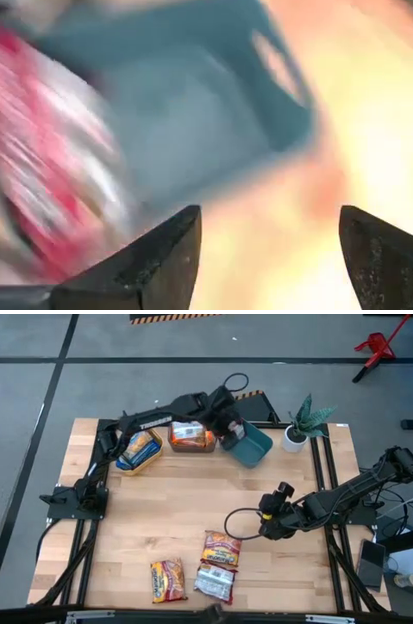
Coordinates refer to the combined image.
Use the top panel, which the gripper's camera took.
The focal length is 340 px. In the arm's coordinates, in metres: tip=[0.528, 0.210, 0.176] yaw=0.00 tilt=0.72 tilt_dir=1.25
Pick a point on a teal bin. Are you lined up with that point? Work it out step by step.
Teal bin: pixel (204, 93)
Where the gripper would land if lowered vertically: (193, 250)
Gap right in the picture ≈ 0.002 m
Gap up in the picture ≈ 0.137 m
Picture right, in the arm's axes = (cos(yaw), sin(yaw)) = (cos(0.00), sin(0.00)) = (1.000, 0.000)
Picture up, in the arm's axes = (-sin(yaw), cos(yaw)) = (0.000, 1.000)
Move = gap right × picture right + gap up × picture up = 0.002 × (1.000, 0.000) + 0.137 × (0.000, 1.000) = (0.002, 0.137) m
Target = tip + move = (0.528, 0.210) + (0.002, 0.137) = (0.530, 0.347) m
Distance to move = √(0.002² + 0.137²) = 0.137 m
Lined up (within 0.02 m)? 0.137 ≥ 0.02, so no
